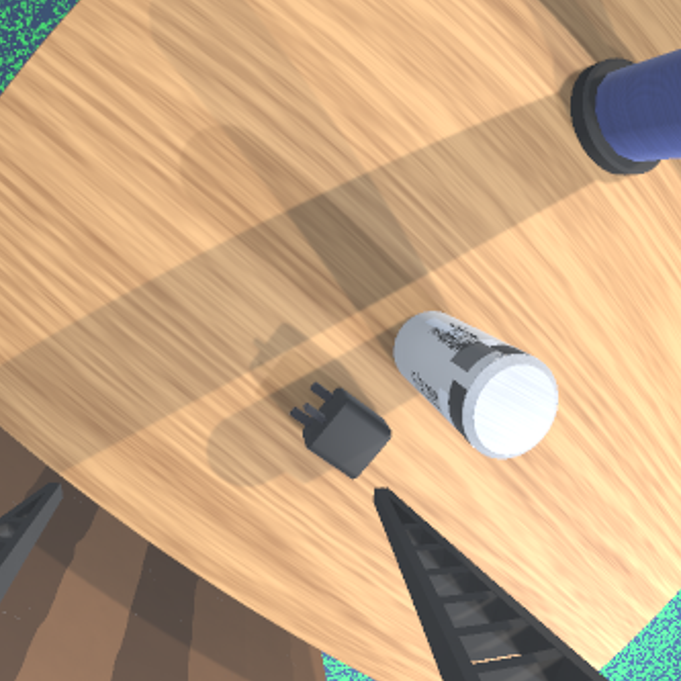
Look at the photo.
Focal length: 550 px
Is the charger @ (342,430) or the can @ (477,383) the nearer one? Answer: The can
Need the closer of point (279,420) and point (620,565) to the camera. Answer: Point (279,420)
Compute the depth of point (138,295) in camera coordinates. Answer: 340 mm
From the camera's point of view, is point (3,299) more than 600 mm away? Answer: No
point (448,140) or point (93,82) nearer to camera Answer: Point (93,82)
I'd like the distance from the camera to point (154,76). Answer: 312 mm
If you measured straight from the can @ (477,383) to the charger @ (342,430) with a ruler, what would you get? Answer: 122 mm
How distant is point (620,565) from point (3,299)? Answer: 587 mm
